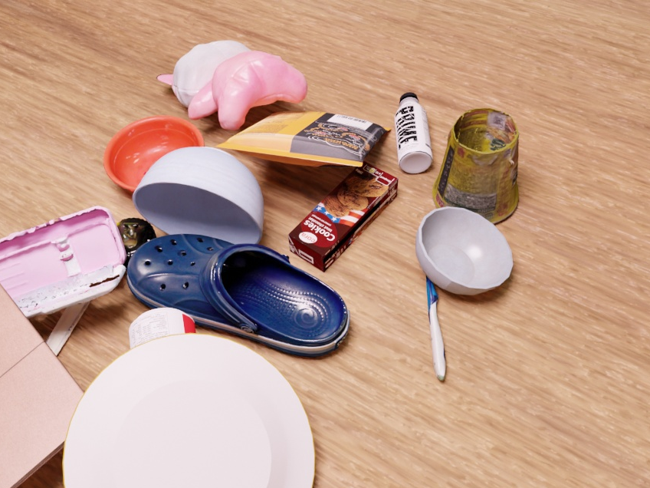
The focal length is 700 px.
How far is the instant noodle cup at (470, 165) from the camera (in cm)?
79.1
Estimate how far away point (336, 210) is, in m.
0.808
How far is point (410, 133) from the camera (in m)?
0.861
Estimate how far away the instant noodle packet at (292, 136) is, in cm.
84.1
